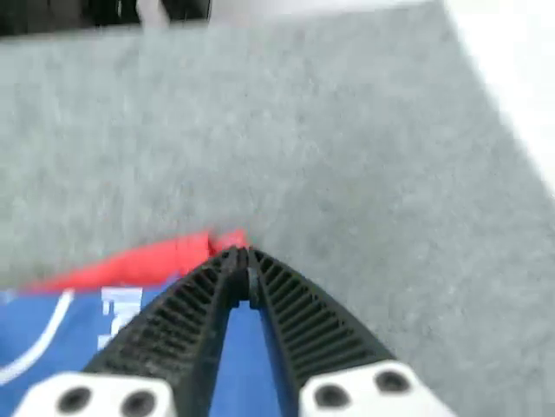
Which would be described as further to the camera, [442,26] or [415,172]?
[442,26]

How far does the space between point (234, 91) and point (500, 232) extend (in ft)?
0.68

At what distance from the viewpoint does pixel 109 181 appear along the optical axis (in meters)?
0.24

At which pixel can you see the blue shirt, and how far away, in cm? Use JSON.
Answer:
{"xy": [52, 340], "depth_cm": 18.0}

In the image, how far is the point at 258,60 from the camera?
0.29 meters

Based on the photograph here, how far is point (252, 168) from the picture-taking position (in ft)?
0.85

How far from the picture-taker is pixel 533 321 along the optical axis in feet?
0.81

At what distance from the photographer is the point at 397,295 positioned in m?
0.24

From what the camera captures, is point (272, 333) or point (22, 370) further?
point (22, 370)

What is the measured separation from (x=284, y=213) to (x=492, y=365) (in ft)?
0.50

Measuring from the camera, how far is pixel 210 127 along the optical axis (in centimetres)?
26.8

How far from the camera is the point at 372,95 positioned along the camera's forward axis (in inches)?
11.68

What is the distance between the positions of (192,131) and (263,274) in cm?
16.6

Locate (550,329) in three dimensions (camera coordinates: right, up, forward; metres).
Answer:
(0.175, -0.080, 0.247)

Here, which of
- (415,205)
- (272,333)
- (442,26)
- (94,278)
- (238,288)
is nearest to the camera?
(272,333)

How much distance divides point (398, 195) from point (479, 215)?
5.8 cm

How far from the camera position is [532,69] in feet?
1.07

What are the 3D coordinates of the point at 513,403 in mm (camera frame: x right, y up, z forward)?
(140, -116, 227)
